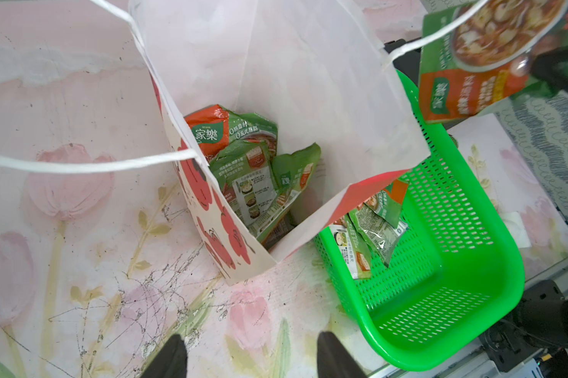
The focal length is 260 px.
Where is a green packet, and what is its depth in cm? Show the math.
Pixel: (375, 229)
Edge pixels: (352, 222), (396, 244)
Span in pixels = sqrt((396 - 352)**2 + (244 - 222)**2) = 49 px
Actual span ~ 7.4 cm
Distance = focal length * actual span / span in pixels = 260 * 7.4 / 49 = 39.3 cm
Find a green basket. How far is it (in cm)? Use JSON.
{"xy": [452, 283], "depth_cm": 40.1}
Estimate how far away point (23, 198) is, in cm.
34.6
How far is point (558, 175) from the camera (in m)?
0.577
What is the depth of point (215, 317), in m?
0.345
